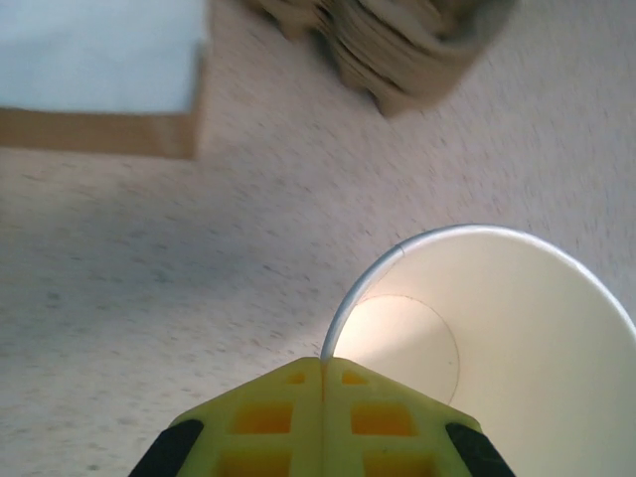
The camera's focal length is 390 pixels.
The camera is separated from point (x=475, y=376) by 6.2 inches.
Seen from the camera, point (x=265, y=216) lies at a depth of 11.3 inches.
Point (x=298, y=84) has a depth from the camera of 12.8 inches.
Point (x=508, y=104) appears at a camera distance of 14.3 inches.
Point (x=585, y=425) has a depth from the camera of 4.4 inches.
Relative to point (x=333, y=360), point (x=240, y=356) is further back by 6.6 inches.
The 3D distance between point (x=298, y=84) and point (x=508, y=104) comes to 7.9 inches.
